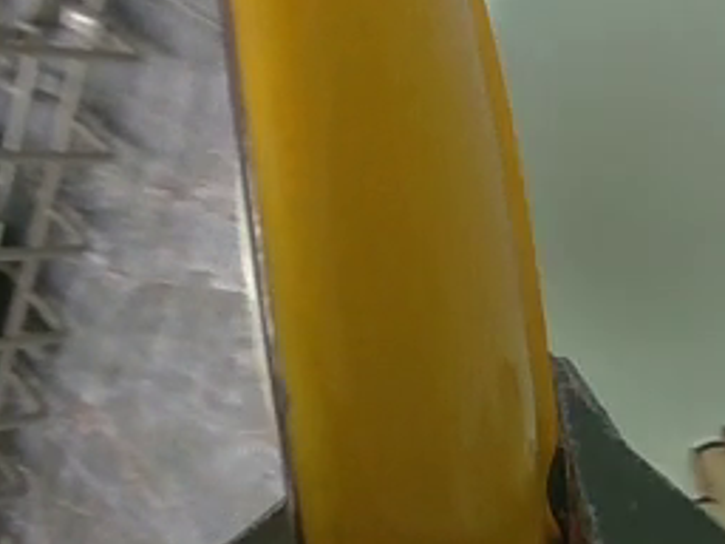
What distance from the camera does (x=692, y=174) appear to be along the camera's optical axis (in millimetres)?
190

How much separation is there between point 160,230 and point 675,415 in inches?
6.82

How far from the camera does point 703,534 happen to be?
84 millimetres

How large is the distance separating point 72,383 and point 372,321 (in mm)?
297

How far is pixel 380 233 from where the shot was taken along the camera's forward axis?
0.230ft

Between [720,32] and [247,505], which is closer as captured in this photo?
[720,32]

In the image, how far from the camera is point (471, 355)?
0.07 m

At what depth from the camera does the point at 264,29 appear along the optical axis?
0.07 m

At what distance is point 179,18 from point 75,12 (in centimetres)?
4.8

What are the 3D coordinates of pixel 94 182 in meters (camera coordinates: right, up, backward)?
(-0.077, 0.027, -0.337)

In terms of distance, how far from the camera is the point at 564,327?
205 mm

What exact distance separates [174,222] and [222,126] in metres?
0.03

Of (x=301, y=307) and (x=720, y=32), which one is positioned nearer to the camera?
(x=301, y=307)

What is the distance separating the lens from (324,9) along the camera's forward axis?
0.07 meters

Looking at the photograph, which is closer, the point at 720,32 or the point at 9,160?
the point at 720,32

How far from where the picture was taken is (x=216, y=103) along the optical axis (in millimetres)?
296

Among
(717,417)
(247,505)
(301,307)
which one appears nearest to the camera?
(301,307)

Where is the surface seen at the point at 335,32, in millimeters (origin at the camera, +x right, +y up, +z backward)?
(-2, 15, -69)

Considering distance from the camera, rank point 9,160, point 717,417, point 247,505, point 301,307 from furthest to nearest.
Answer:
point 9,160 → point 247,505 → point 717,417 → point 301,307

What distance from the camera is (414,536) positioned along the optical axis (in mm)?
71

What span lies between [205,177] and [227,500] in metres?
0.09

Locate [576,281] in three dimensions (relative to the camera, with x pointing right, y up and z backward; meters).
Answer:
(0.040, -0.002, -0.205)

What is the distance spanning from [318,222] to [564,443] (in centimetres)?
4.9
